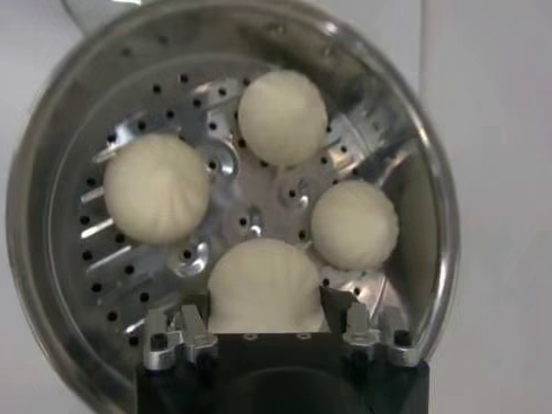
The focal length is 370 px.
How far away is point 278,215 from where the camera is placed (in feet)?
1.01

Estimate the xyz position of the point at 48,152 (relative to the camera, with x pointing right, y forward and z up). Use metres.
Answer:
(-0.135, 0.212, 0.033)

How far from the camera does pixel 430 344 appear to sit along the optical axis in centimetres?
26.1

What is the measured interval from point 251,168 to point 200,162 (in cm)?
5.8

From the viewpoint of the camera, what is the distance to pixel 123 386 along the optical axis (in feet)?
0.78

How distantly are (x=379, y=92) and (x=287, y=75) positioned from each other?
0.07 metres

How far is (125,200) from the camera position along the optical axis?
0.748ft

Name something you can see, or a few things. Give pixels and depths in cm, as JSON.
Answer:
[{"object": "perforated tray", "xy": [187, 232], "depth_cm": 25.3}]

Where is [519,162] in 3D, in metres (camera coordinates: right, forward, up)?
(0.391, 0.618, 0.071)

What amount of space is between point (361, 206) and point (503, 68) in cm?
50.5

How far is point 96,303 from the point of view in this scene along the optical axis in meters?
0.24

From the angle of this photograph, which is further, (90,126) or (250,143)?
(250,143)

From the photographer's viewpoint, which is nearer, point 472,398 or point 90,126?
point 90,126

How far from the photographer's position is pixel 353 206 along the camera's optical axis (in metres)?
0.29

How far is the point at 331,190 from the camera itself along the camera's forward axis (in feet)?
1.01

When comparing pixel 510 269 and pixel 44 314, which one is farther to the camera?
pixel 510 269

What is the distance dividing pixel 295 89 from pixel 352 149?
0.09m

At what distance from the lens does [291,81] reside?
28.8 centimetres
